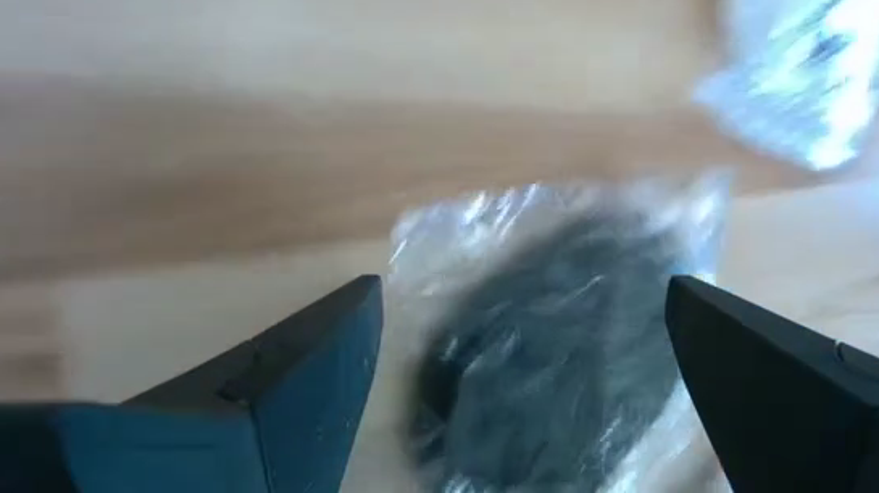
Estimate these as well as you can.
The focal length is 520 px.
<question>Of the dark round disc located at (558, 324) or the shiny packet located at (823, 33), which would a left-moving sweep hit last? Format: JSON</question>
<answer>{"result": "the dark round disc"}</answer>
<question>Suppose a calibration error shifted a marker from the shiny packet located at (823, 33) to the dark round disc located at (558, 324). In which direction is the shift, left or right? Format: JSON</question>
<answer>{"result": "left"}</answer>
